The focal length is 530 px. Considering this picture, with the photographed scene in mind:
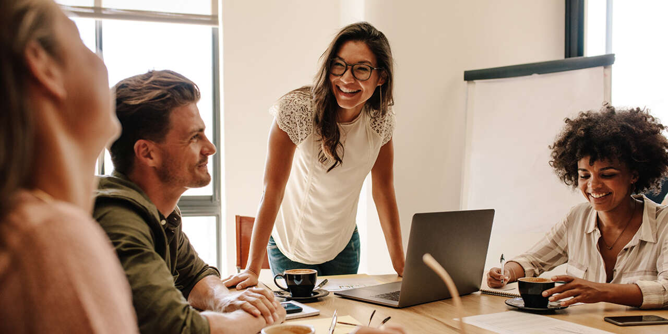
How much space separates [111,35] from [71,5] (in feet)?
1.09

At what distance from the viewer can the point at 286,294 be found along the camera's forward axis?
155 cm

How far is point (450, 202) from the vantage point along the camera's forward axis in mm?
3402

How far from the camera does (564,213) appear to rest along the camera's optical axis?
2957 millimetres

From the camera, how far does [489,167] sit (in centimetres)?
317

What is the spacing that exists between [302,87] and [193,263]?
0.85 metres

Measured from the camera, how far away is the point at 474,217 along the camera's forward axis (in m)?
1.56

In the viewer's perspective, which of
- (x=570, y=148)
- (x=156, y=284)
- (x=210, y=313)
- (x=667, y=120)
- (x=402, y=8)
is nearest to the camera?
(x=156, y=284)

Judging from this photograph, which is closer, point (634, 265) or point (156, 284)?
point (156, 284)

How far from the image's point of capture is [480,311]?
4.52ft

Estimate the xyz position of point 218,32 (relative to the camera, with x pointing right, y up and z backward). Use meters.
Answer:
(-0.88, 1.03, -4.03)

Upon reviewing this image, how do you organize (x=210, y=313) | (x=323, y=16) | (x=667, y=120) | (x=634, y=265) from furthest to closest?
(x=323, y=16)
(x=667, y=120)
(x=634, y=265)
(x=210, y=313)

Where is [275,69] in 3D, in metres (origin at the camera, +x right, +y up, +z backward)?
(-0.42, 0.70, -3.82)

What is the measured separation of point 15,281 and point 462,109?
326 cm

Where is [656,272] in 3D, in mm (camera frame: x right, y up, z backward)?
(988, -324, -1622)

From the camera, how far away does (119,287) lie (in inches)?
16.1

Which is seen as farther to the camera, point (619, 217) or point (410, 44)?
point (410, 44)

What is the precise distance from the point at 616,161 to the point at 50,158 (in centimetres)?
182

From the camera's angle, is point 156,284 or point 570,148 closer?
point 156,284

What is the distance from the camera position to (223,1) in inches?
147

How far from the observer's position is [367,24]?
6.48ft

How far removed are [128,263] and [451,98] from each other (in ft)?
9.15

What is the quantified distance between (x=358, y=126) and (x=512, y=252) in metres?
1.57
